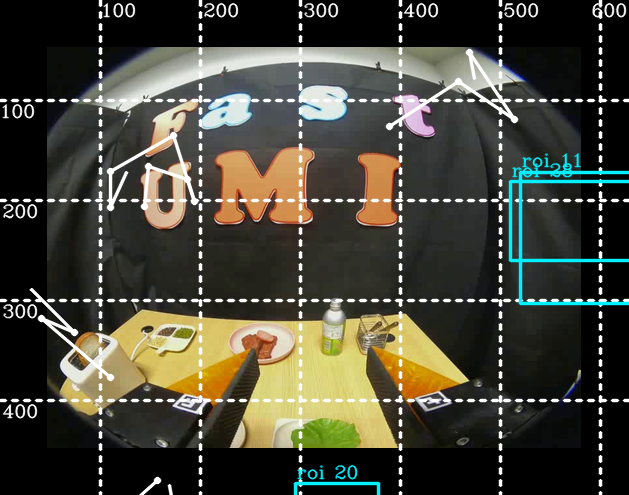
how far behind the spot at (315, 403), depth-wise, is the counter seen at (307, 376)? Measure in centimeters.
around 9.6 cm
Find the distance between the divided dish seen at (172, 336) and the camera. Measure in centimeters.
around 55.6 cm
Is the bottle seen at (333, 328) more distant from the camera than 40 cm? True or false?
true
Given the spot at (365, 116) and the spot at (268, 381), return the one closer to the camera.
the spot at (268, 381)
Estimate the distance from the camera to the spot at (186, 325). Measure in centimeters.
around 64.2 cm
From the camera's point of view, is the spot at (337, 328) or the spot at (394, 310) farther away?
the spot at (394, 310)
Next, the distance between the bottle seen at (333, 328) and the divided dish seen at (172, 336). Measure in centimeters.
around 55.4 cm
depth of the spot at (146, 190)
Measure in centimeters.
around 73.5 cm
